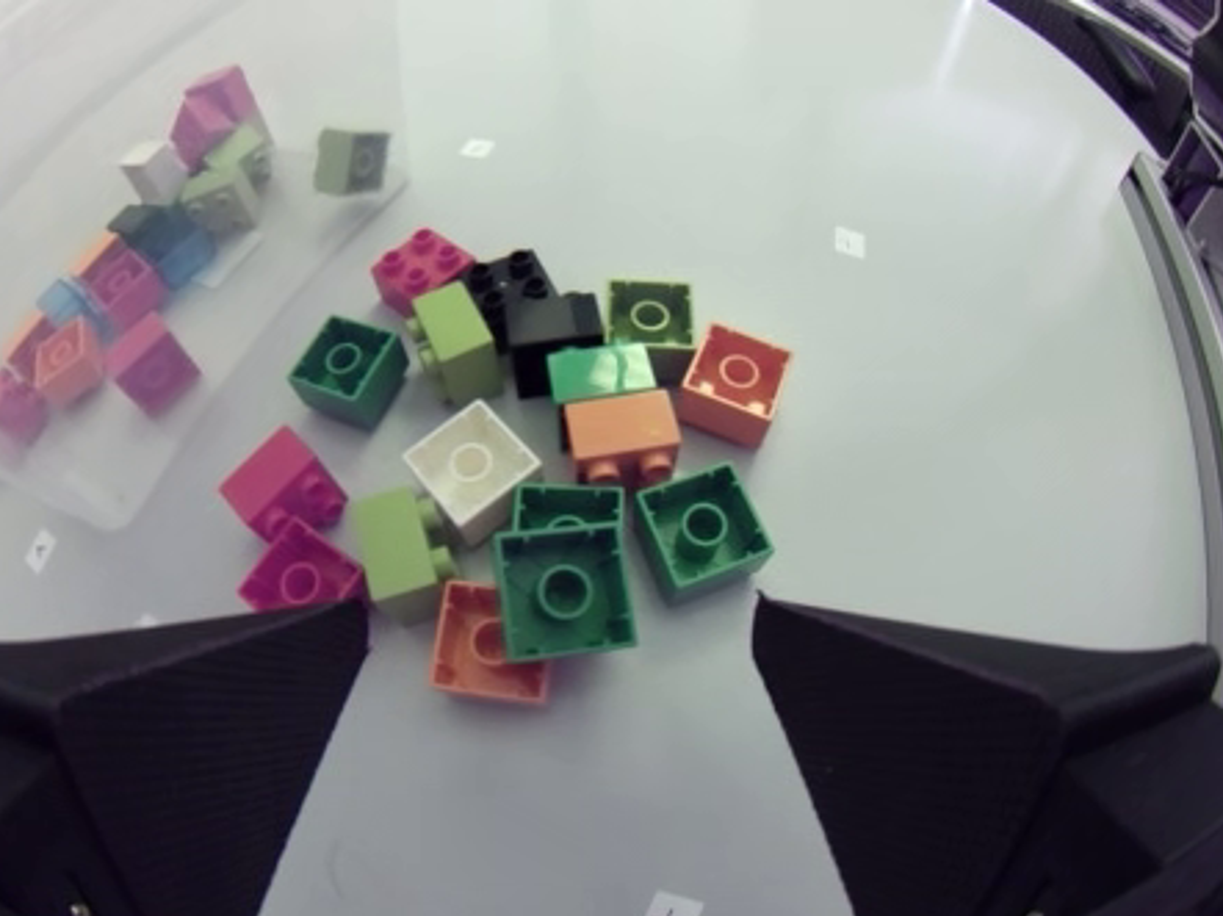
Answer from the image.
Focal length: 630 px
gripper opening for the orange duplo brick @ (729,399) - 32 mm
